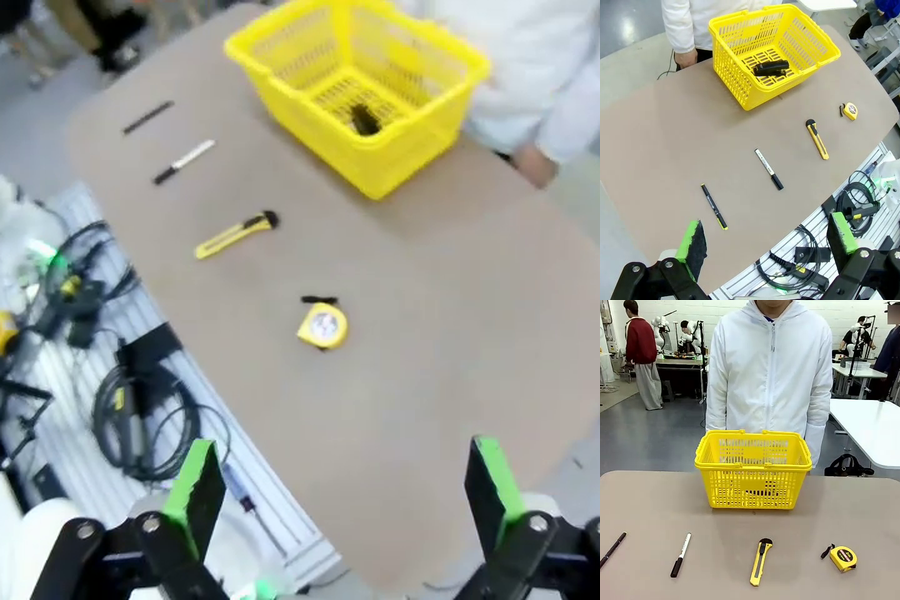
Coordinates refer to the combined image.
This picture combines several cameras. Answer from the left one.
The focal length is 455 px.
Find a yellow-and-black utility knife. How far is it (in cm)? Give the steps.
Location: (235, 232)
Opposite edges: (196, 251), (277, 216)
Span in pixels = sqrt((277 - 196)^2 + (251 - 216)^2) = 88 px
True span ≈ 14.3 cm
Distance from the camera = focal length * true span / span in pixels = 455 * 14.3 / 88 = 73.9 cm
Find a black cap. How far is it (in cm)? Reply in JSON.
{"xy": [184, 161], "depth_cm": 78.1}
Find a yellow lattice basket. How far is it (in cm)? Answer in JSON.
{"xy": [360, 87], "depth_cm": 79.0}
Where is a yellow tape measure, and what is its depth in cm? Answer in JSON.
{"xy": [321, 325], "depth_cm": 62.2}
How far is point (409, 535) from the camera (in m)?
0.53
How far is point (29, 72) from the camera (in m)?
2.57
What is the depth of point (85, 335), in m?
0.83
